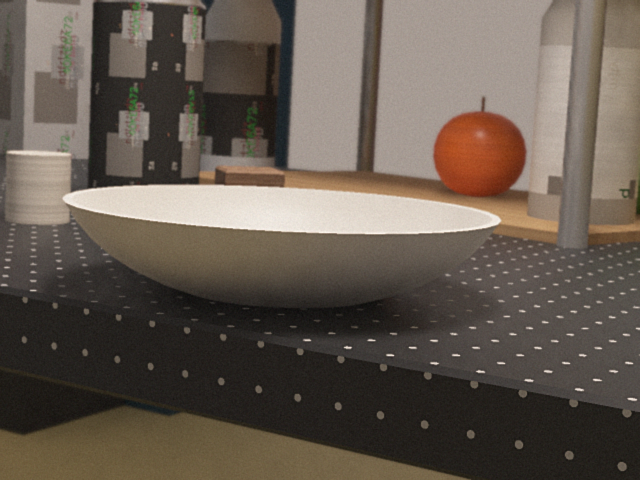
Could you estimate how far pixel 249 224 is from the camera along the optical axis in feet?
1.643

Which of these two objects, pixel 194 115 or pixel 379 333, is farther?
pixel 194 115

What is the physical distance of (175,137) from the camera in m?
0.690

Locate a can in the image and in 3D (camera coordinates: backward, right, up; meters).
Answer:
[146,93], at (-0.680, -0.098, 0.083)

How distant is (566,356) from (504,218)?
343 millimetres

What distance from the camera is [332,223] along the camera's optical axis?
1.647ft

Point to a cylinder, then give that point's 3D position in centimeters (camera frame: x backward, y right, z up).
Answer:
(37, 187), at (-59.5, -14.0, 2.6)

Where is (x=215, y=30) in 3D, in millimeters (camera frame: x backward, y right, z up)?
(-986, -86, 172)

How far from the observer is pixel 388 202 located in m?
0.499

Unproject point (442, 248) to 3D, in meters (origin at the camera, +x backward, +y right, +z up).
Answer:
(-0.386, 0.039, -0.003)

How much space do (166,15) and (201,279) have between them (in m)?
0.328

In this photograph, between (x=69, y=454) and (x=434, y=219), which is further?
(x=69, y=454)

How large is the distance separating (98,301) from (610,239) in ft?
1.111

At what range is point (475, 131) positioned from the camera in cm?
80.1

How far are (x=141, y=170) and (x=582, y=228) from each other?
24.9cm

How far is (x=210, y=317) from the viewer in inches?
15.06

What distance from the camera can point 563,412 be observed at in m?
0.311

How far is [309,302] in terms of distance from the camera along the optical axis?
396 mm

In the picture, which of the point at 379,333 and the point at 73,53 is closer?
the point at 379,333
